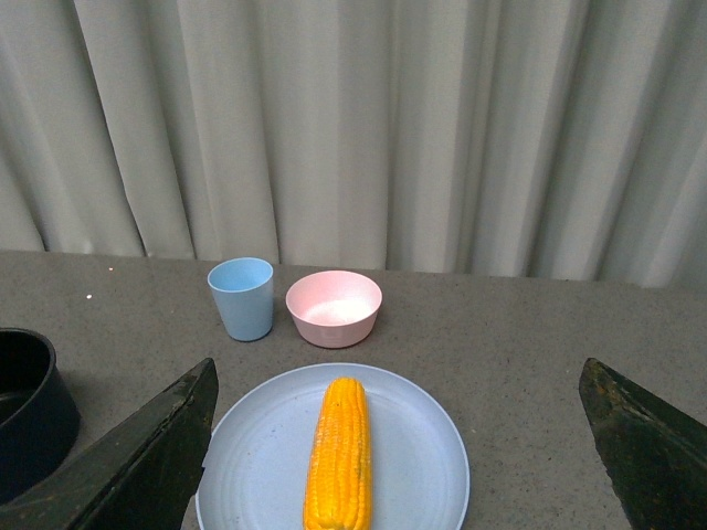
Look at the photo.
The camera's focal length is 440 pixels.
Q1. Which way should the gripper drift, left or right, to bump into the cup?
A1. left

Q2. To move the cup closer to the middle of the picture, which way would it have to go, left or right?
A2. right

